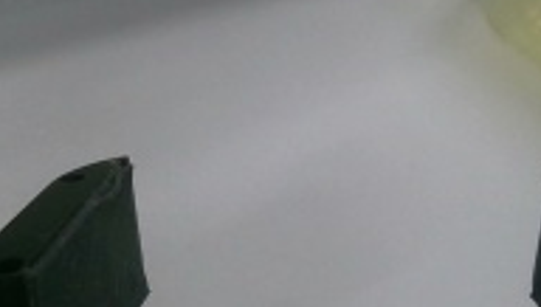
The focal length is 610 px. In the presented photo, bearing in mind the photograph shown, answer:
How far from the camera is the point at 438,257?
18.5 cm

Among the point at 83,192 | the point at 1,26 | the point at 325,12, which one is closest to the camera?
the point at 83,192

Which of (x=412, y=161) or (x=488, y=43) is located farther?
(x=488, y=43)

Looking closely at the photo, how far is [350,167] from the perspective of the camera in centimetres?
19.6

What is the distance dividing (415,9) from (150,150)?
0.401ft

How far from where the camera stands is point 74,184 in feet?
0.320

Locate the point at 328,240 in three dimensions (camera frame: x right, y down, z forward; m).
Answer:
(0.017, 0.026, 0.180)

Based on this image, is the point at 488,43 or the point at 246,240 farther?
the point at 488,43

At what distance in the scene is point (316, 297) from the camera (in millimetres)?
170

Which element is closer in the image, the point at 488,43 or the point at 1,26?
the point at 1,26

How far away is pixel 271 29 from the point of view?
0.720 feet

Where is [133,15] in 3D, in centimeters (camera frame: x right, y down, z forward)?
(-4.5, -4.5, 20.9)

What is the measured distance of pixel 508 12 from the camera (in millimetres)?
254

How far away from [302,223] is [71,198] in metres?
0.098

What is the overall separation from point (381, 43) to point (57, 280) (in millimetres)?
175

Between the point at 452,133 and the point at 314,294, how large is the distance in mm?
82

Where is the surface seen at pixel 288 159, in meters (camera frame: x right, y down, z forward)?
(0.006, 0.002, 0.193)

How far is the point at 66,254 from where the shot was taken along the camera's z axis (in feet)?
0.264

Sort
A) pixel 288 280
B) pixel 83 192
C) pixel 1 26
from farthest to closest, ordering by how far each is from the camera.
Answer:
pixel 1 26 → pixel 288 280 → pixel 83 192

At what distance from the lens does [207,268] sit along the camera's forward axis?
0.550 ft

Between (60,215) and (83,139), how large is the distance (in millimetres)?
98

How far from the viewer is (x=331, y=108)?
0.207 meters
